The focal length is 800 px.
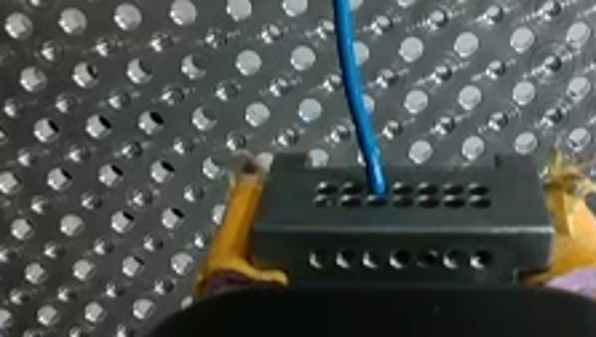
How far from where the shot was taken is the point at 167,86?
1.007 feet

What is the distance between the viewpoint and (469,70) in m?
0.288

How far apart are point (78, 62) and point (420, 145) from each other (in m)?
0.131

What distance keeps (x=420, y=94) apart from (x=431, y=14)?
1.20 inches

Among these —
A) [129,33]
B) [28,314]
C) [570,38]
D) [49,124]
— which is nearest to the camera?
[570,38]

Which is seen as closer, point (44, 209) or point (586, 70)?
point (586, 70)

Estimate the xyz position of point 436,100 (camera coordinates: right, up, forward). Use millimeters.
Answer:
(52, 25, 294)

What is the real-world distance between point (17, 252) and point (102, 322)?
0.045 meters

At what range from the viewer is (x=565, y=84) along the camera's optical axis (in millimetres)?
285

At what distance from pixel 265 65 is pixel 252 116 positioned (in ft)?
0.071

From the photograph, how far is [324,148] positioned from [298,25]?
4.8cm

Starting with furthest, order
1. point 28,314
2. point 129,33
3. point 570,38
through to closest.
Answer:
1. point 28,314
2. point 129,33
3. point 570,38

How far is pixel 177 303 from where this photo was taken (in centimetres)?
34.3

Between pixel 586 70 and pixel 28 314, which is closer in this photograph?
pixel 586 70

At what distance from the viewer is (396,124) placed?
303 mm

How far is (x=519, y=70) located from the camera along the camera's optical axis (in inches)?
11.23

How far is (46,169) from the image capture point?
1.072ft

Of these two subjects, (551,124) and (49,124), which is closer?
(551,124)

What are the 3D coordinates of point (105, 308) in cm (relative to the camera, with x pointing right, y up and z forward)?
(-7.9, -5.8, 34.8)

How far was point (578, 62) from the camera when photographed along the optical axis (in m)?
0.281

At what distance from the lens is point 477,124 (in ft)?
0.968

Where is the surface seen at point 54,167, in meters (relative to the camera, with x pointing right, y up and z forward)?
(-0.093, 0.001, 0.326)

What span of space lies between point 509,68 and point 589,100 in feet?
0.107
